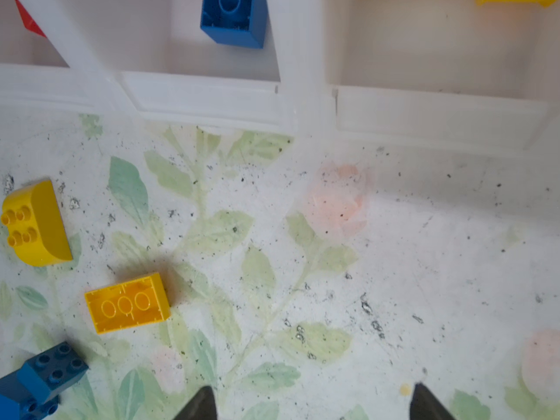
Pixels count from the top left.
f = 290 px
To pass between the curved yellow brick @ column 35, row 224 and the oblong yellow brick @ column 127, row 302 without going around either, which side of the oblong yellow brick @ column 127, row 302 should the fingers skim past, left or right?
Left.
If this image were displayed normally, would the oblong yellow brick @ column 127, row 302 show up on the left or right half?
Left.
